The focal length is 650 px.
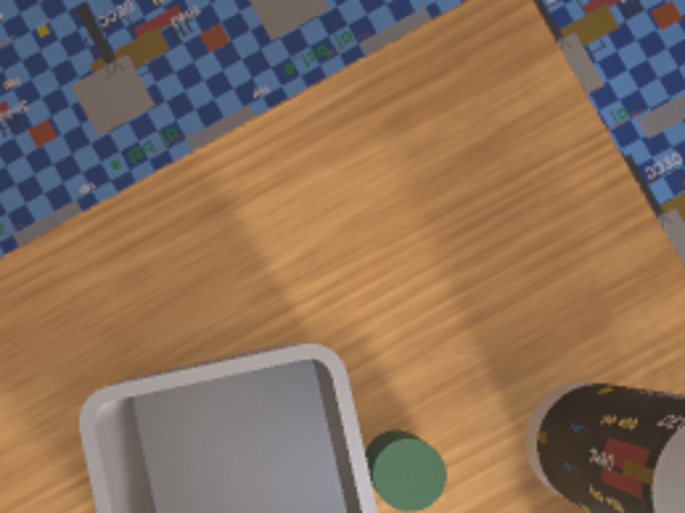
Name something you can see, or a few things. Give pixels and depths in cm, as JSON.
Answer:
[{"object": "cylinder", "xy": [405, 472], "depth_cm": 32.0}]

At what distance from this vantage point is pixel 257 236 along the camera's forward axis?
35.4 centimetres

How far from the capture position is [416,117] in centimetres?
37.4

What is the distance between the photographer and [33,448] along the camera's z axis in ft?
1.061

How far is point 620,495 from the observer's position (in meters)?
0.271

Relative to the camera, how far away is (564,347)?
1.211 ft

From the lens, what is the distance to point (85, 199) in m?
1.228
